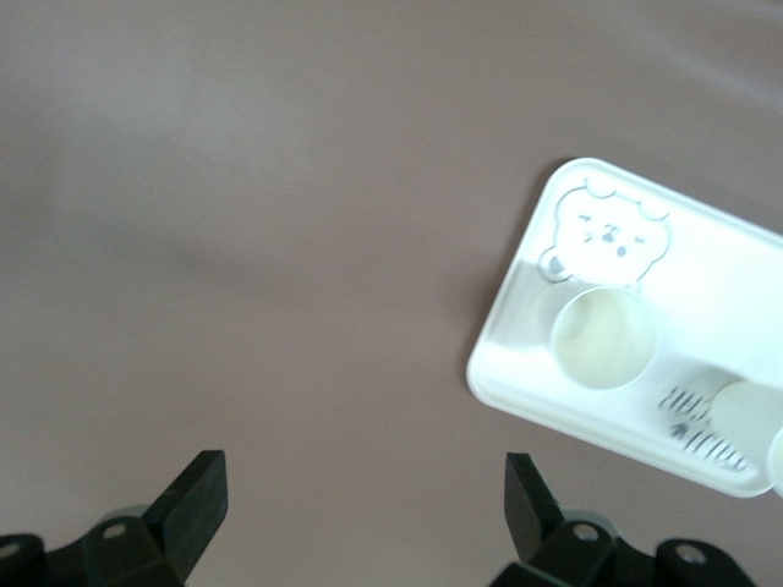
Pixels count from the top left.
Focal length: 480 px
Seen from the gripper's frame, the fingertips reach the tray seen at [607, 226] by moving 186 mm right, 102 mm up and 239 mm forward.
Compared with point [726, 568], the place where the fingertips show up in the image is higher.
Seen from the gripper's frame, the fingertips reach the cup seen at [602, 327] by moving 187 mm right, 17 mm up and 243 mm forward.
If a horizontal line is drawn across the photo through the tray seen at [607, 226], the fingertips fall below it.
